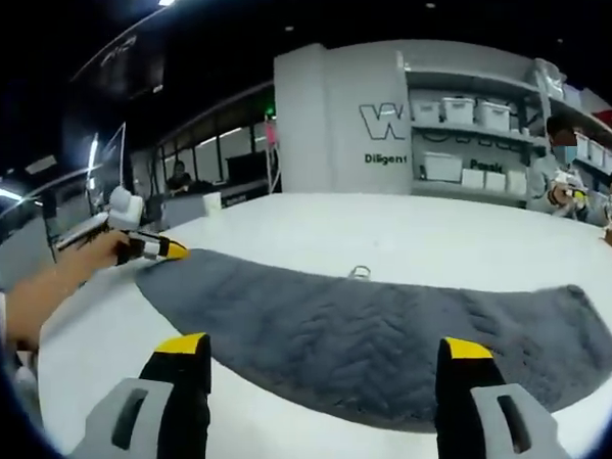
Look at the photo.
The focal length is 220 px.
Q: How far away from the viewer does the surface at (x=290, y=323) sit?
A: Depth: 0.20 m.
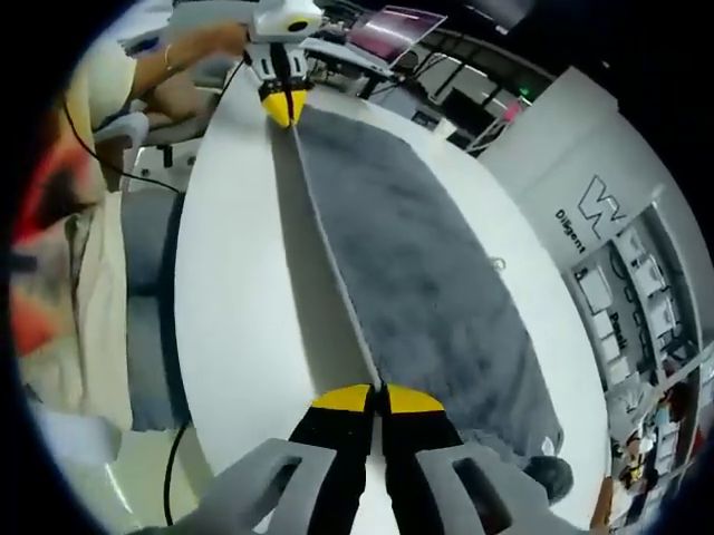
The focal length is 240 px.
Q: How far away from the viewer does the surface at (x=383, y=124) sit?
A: Depth: 0.51 m.
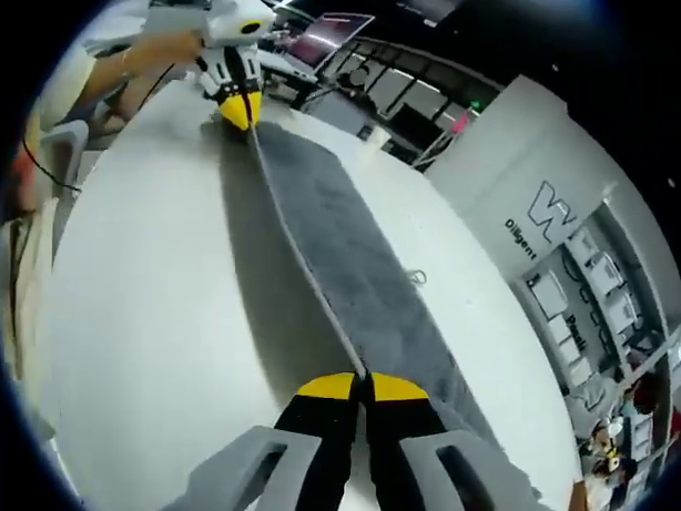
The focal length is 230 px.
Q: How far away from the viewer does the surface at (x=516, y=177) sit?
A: Depth: 1.92 m.
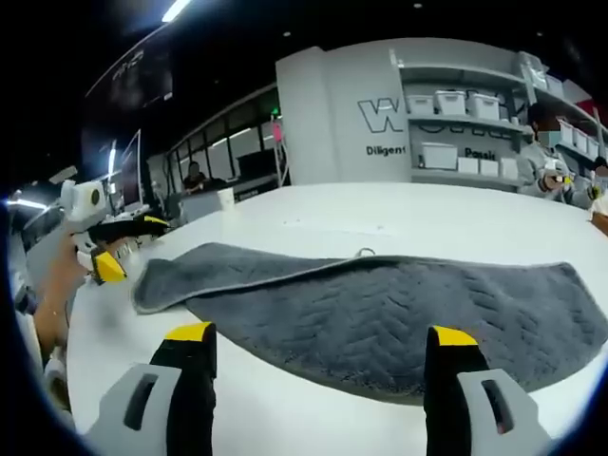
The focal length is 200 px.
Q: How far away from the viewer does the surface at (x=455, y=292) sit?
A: Depth: 0.17 m.
